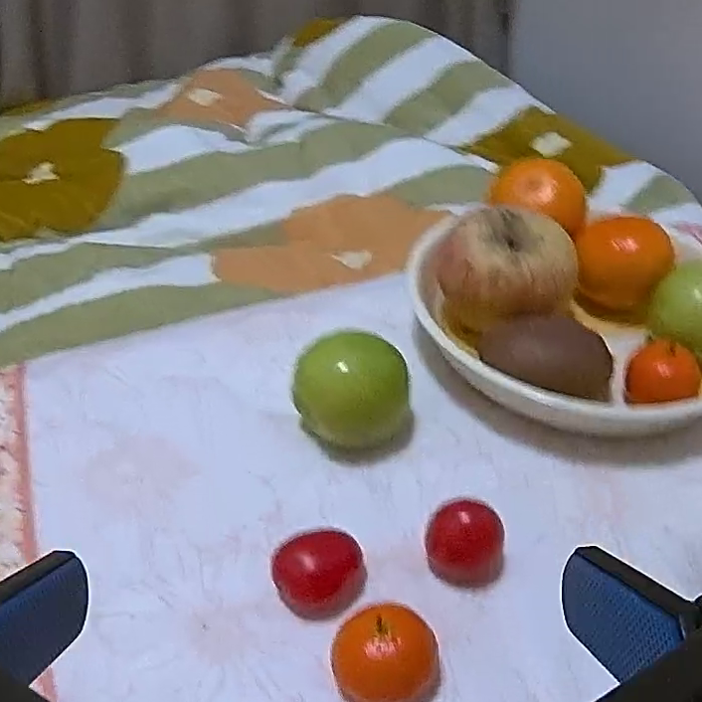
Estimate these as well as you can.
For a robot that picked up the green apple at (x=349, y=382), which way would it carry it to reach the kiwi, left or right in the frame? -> right
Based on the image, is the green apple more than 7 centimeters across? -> no
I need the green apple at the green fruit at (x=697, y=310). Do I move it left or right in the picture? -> right
